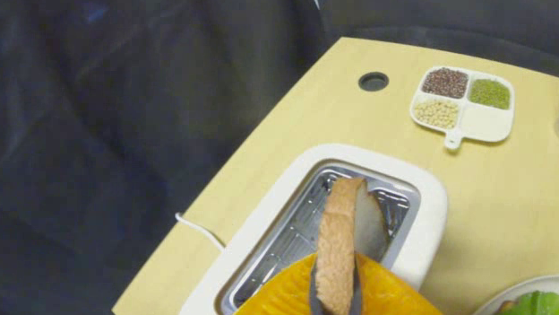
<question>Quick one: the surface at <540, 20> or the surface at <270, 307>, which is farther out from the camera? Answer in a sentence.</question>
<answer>The surface at <540, 20> is deeper.</answer>
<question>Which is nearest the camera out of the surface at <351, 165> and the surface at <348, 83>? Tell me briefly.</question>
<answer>the surface at <351, 165></answer>
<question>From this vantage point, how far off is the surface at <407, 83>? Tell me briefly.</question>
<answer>Somewhere near 44.9 cm.</answer>
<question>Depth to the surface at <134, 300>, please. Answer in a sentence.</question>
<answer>The surface at <134, 300> sits about 34.7 cm away.</answer>
